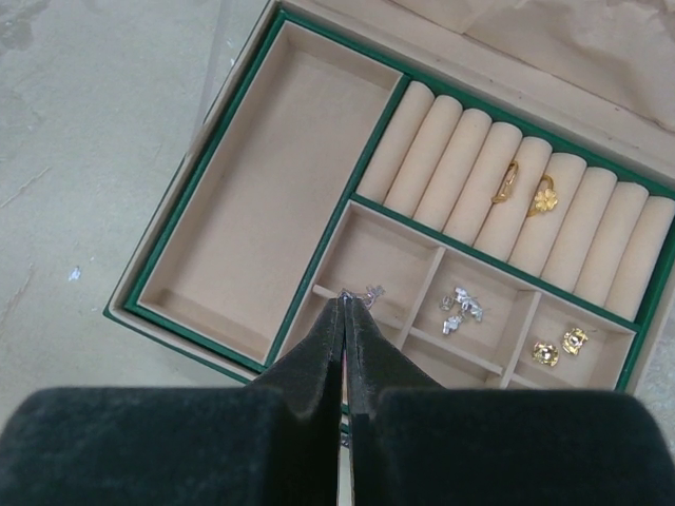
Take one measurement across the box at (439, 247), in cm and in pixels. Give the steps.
Real span ~ 22.2 cm
Endpoints: (195, 138), (654, 343)
Span in pixels = sqrt((654 - 195)**2 + (343 - 138)**2) = 503 px
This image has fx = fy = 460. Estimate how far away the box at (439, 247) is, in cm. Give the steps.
Distance from the camera = focal length * real span / span in pixels = 460 * 22.2 / 503 = 20.3 cm
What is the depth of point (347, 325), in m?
0.116
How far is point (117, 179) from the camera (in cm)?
26.1
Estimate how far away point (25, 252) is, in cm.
25.5
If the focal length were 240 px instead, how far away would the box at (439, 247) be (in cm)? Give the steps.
Distance from the camera = focal length * real span / span in pixels = 240 * 22.2 / 503 = 10.6 cm
